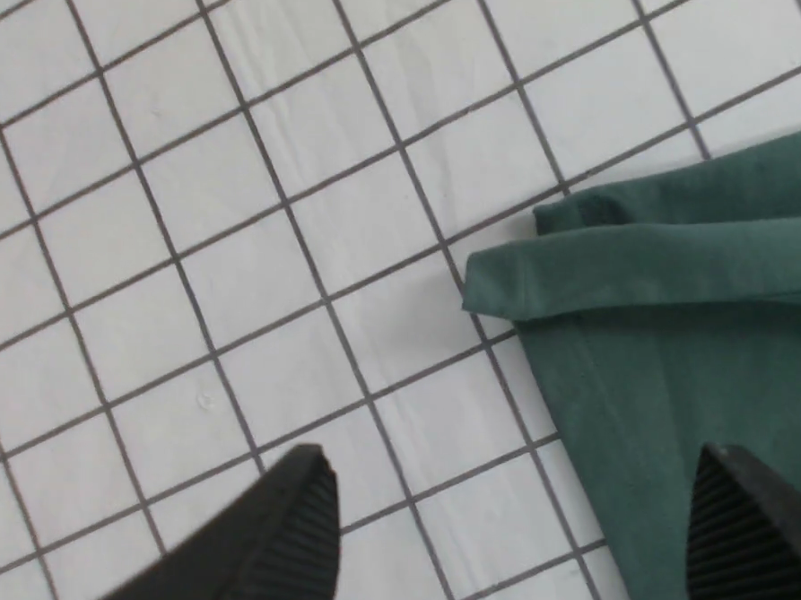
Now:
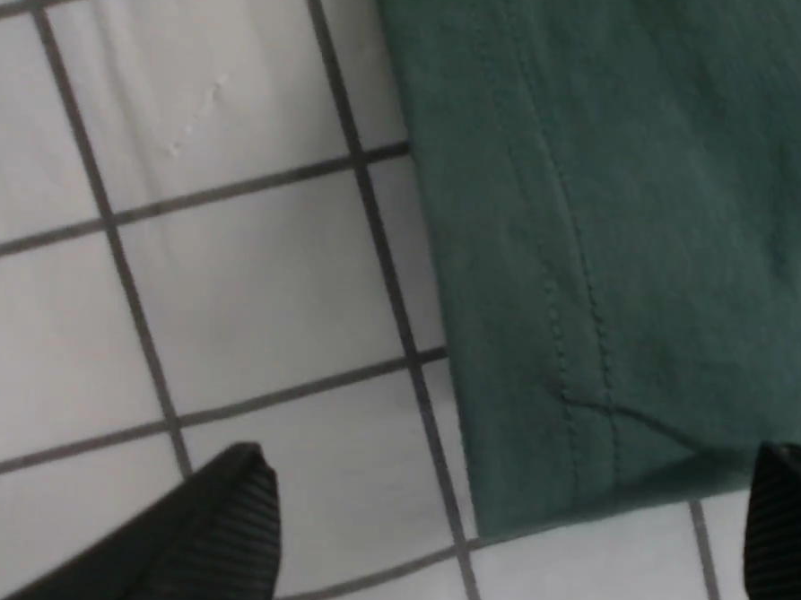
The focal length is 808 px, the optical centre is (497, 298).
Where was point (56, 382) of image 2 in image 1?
out of view
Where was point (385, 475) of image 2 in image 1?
out of view
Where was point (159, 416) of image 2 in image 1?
out of view
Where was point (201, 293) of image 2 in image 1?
out of view
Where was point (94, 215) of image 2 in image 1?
out of view
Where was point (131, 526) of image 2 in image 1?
on the gripper
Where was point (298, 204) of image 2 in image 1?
out of view
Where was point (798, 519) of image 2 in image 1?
on the gripper
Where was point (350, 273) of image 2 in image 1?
out of view
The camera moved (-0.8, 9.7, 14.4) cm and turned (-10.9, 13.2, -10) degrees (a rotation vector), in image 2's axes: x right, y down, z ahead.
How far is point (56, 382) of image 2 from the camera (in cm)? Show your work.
Same point in image 1: out of view, so can't triangulate
Depth ≈ 15.2 cm
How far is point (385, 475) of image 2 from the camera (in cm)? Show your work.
Same point in image 1: out of view, so can't triangulate
Depth ≈ 15.7 cm
